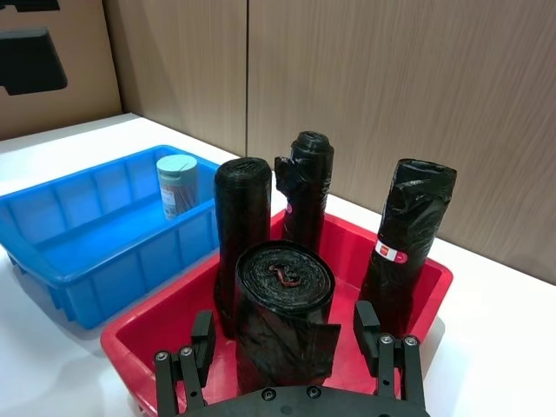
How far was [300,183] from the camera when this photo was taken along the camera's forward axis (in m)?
0.312

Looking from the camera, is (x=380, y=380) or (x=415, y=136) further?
(x=415, y=136)

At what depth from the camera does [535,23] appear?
1.074 ft

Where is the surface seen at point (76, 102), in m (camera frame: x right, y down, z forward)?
(-0.438, -0.235, 0.745)

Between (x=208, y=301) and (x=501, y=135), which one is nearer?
(x=208, y=301)

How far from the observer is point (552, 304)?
1.247ft

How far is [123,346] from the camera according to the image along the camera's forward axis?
0.730 ft

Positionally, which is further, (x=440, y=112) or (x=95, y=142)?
(x=95, y=142)

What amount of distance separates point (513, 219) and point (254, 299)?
1.306ft

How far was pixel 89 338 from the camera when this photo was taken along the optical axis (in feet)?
0.998

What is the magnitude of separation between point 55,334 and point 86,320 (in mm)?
33

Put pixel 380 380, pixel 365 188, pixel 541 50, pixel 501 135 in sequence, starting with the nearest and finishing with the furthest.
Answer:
pixel 380 380
pixel 541 50
pixel 501 135
pixel 365 188

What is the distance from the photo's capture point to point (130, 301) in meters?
0.335

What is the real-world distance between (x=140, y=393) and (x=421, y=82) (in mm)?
422

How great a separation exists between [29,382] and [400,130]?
46.9cm

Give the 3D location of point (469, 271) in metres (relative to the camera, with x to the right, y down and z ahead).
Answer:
(0.239, 0.077, 0.420)

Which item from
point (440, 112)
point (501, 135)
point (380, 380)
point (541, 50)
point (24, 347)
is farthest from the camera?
point (440, 112)

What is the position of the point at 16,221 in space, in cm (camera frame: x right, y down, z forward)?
(-28.4, 1.3, 36.9)

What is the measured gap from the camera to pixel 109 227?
0.447 meters

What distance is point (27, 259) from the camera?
11.22 inches

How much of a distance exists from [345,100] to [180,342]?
374 millimetres

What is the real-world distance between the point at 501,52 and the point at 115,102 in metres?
0.774

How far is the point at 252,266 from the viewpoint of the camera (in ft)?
0.521
